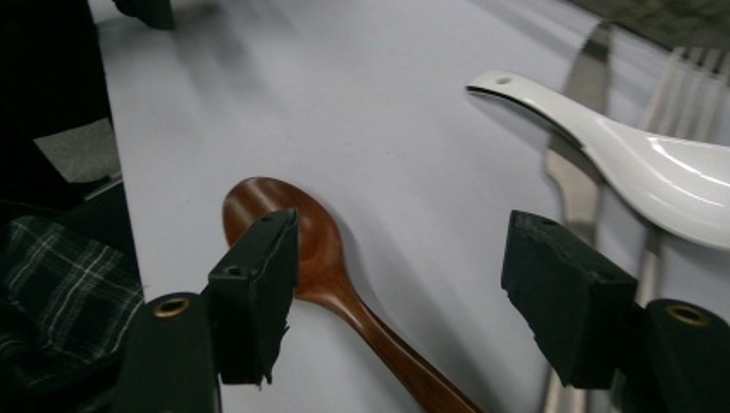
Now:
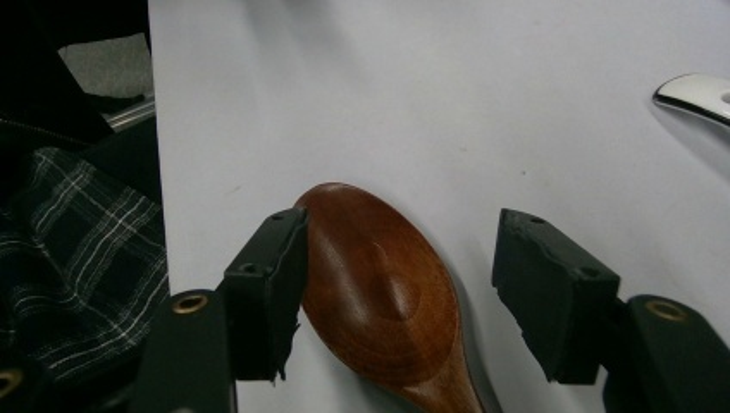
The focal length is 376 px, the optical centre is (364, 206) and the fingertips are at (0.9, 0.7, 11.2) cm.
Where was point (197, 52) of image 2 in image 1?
[151, 110]
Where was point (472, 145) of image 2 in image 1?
[354, 140]
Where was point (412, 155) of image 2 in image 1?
[312, 154]
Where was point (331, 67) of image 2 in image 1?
[254, 103]
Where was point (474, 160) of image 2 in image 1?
[356, 150]
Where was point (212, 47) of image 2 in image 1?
[163, 104]
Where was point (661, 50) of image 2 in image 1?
[470, 58]
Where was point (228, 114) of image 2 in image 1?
[178, 151]
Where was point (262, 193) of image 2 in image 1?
[207, 202]
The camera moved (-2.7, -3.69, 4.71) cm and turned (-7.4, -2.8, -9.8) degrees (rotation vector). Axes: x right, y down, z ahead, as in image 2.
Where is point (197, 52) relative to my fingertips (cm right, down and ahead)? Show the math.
In image 1: (151, 110)
Lens distortion: small
Without the rotation = (151, 110) rotated by (7.4, 2.8, 9.8) degrees = (189, 25)
Disparity in y = 25 - 52 = -27 px
Pixels from centre = 25 - 206 = -181 px
Depth = (focal length * move down - pixels from centre * move ahead) / disparity = (376 * (-3.69) - (-181) * 4.71) / (-27) = (-1387.44 - (-852.51)) / (-27) = -534.93 / (-27) = 19.8 cm
Right of the camera ≈ -9.0 cm
Down from the camera ≈ -8.2 cm
From the fingertips = (right, down, depth) - fingertips = (-9.0, -8.2, 19.8) - (0.9, 0.7, 11.2) = (-9.9, -8.9, 8.6) cm
Would closing now pinch that exact spot? no
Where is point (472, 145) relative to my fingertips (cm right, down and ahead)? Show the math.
In image 1: (354, 140)
Lens distortion: small
Without the rotation = (354, 140) rotated by (7.4, 2.8, 9.8) degrees = (388, 89)
Disparity in x = 388 - 472 = -84 px
Pixels from centre = 388 - 364 = 24 px
Depth = (focal length * move right - pixels from centre * move ahead) / disparity = (376 * (-2.7) - 24 * 4.71) / (-84) = (-1015.2 - 113.04) / (-84) = -1128.24 / (-84) = 13.4 cm
Right of the camera = (x - centre x) * depth / focal length = (472 - 364) * 13.4 / 376 = 3.8 cm
Down from the camera = (y - centre y) * depth / focal length = (145 - 206) * 13.4 / 376 = -2.2 cm
From the fingertips = (right, down, depth) - fingertips = (3.8, -2.2, 13.4) - (0.9, 0.7, 11.2) = (2.9, -2.9, 2.2) cm
Would closing now pinch that exact spot? no
